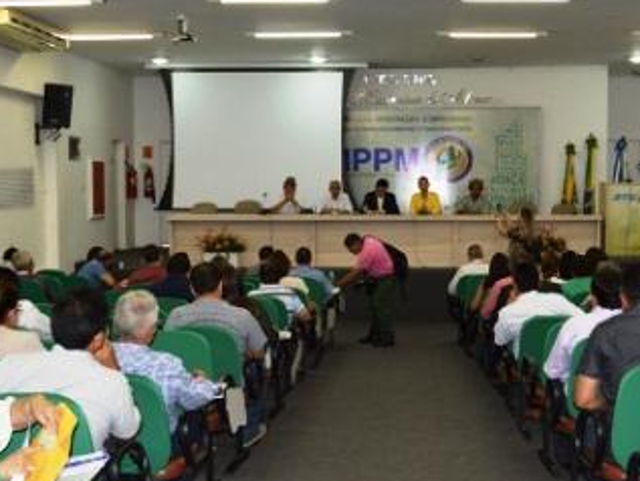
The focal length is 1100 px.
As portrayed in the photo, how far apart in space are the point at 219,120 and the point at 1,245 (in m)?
4.79

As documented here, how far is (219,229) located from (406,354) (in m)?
5.19

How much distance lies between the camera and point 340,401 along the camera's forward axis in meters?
8.28

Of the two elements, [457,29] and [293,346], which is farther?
[457,29]

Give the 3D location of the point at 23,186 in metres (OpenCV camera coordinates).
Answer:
(-4.19, -0.76, 15.74)

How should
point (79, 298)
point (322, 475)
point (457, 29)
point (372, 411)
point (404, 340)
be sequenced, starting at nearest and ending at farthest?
1. point (79, 298)
2. point (322, 475)
3. point (372, 411)
4. point (404, 340)
5. point (457, 29)

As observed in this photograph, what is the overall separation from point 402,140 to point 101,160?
17.1 feet

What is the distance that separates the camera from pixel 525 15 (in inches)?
513

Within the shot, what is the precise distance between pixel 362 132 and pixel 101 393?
15321 millimetres

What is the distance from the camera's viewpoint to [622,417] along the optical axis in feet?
13.8

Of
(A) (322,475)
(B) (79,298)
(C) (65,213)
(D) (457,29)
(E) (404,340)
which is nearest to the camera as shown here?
(B) (79,298)

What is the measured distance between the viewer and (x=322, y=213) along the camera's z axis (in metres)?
16.2

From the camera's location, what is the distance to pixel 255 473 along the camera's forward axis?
615 cm

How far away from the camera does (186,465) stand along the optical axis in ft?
15.5

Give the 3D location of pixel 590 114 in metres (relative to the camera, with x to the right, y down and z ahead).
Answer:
(4.57, -2.13, 18.37)

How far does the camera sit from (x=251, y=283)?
9297 millimetres

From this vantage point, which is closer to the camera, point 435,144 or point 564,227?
point 564,227

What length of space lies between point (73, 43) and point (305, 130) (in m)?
4.11

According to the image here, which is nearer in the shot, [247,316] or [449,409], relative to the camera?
[247,316]

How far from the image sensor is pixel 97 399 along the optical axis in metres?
3.85

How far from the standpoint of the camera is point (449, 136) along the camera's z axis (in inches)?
734

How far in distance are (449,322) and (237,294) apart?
6.38 meters

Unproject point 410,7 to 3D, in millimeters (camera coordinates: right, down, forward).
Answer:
(1039, -2663, 12508)
